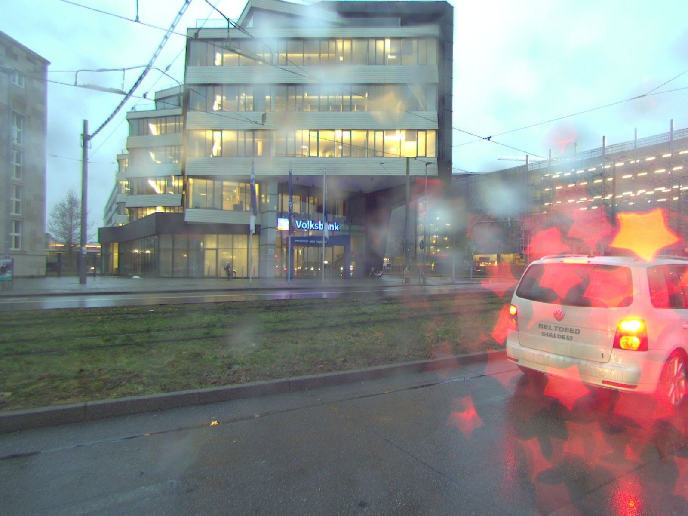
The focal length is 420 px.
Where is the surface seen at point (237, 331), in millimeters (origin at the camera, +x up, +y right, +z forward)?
(-1338, -2023, 7986)

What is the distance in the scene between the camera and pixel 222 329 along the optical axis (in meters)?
8.34

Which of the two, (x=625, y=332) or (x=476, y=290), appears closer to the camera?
(x=625, y=332)

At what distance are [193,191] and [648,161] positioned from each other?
75669mm

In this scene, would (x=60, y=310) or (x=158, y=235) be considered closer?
(x=60, y=310)

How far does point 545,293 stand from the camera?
16.2 feet

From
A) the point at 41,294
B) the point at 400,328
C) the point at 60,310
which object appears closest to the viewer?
the point at 400,328

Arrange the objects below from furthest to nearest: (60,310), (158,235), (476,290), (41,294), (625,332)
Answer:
(158,235) > (476,290) > (41,294) > (60,310) > (625,332)

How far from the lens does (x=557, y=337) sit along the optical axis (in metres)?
4.75

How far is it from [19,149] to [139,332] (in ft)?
98.3

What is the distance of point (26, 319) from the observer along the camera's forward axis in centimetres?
951

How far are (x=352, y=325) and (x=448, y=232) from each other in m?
25.2

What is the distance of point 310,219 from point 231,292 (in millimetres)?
22185

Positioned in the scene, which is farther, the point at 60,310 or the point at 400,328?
the point at 60,310

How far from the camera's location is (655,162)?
72.2m

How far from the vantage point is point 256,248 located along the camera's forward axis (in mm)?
37989

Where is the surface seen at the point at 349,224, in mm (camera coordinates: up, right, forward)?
(3243, 506, 42320)

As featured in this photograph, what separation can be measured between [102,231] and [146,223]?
17.4 metres

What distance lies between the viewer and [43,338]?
7258 millimetres

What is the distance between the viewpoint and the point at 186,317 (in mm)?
10307

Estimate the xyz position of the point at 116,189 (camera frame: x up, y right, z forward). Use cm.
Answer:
(1169, -4056, 7525)

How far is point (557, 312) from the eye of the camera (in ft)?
15.6

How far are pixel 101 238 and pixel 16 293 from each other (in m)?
42.1
